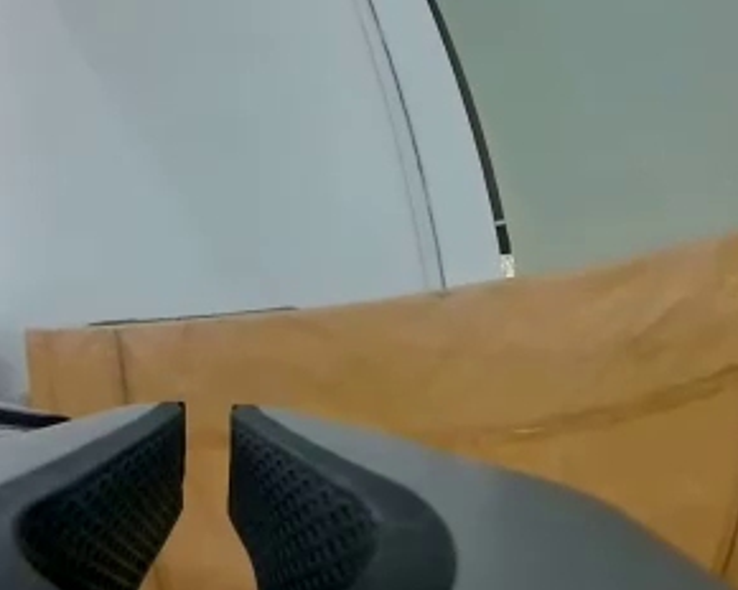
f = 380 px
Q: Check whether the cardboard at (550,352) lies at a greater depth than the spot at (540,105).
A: No
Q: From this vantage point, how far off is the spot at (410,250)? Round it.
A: Around 26 in
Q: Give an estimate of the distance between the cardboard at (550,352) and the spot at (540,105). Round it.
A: Around 19 in
